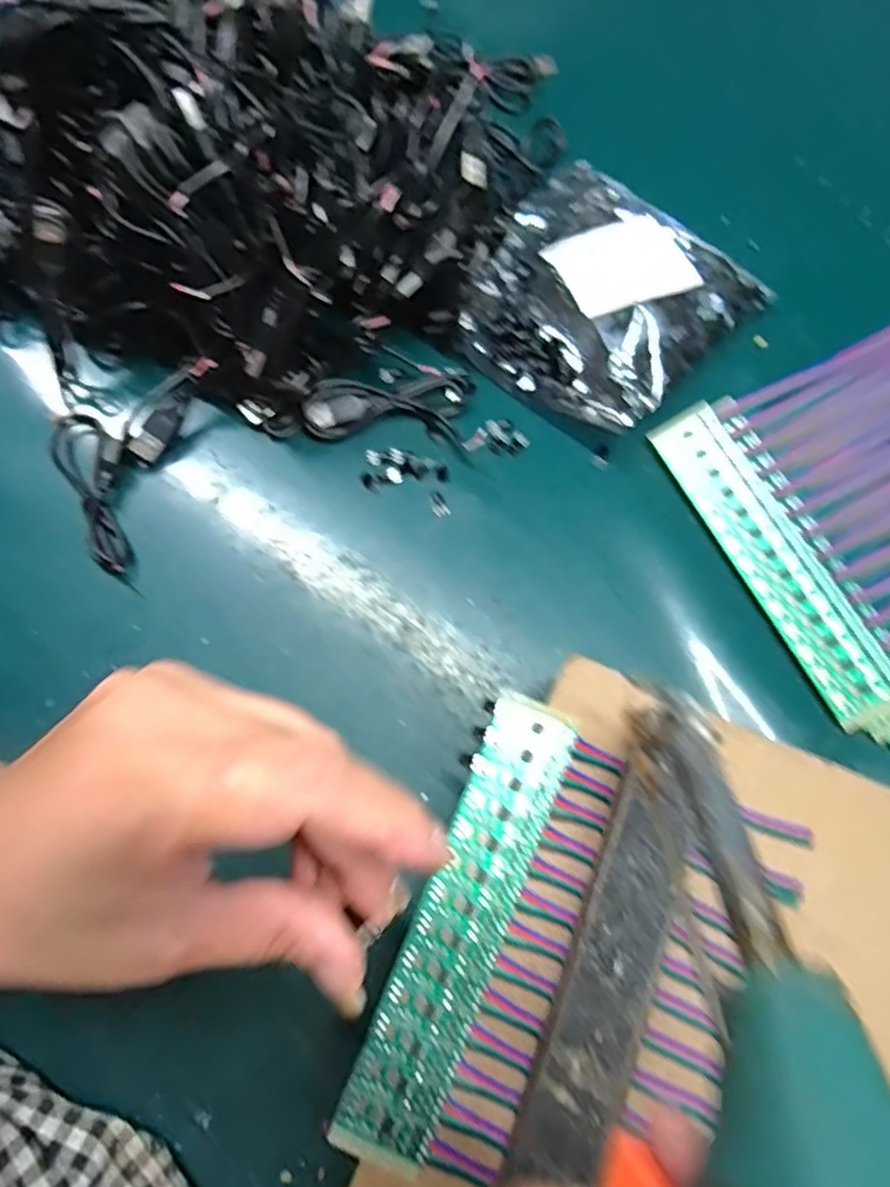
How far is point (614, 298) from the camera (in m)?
0.349
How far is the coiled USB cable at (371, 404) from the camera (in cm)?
35.9
